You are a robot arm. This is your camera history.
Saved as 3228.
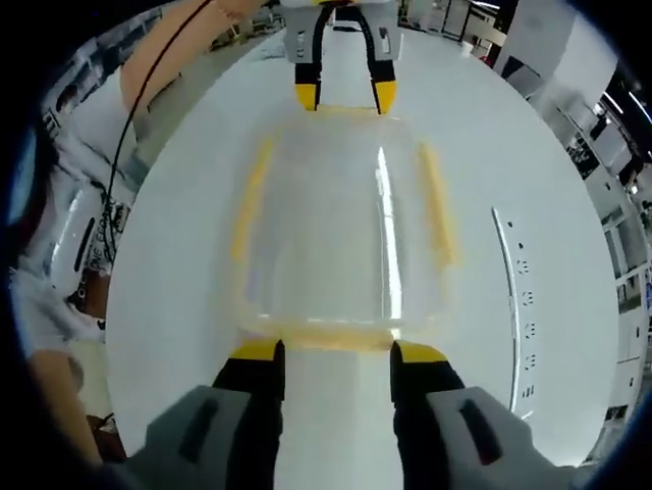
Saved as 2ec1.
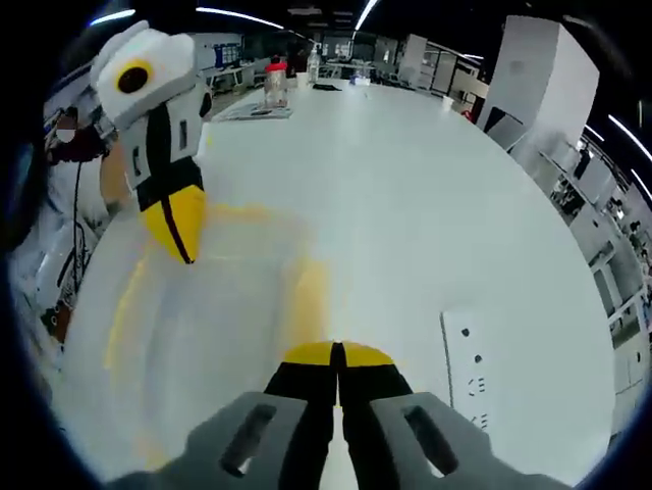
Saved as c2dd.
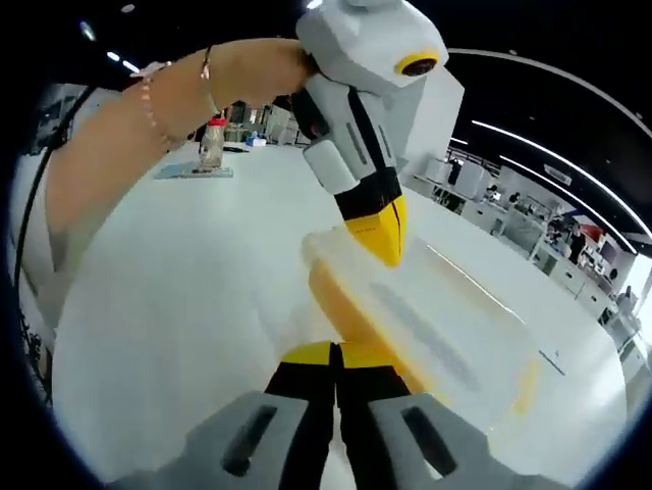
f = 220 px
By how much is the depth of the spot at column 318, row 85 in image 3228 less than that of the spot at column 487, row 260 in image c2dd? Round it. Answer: 31 cm.
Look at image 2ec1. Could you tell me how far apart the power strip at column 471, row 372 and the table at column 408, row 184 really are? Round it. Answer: 31 cm.
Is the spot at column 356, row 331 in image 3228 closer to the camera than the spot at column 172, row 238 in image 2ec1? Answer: No.
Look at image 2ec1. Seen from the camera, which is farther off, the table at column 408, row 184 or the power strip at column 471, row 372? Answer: The table.
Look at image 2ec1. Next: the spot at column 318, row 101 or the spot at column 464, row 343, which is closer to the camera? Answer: The spot at column 464, row 343.
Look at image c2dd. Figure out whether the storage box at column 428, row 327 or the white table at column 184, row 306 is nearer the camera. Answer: The white table.
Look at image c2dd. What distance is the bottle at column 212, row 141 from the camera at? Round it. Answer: 51 cm.
